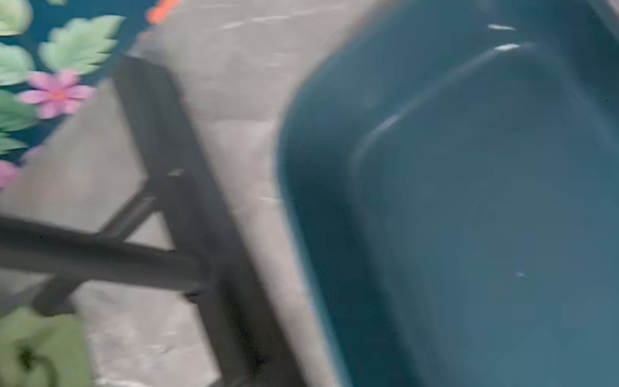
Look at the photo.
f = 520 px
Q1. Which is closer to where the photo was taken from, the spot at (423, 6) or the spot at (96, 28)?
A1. spot at (423, 6)

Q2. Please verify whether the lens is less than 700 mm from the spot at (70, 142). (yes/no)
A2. yes

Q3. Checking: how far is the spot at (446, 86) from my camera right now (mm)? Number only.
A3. 294

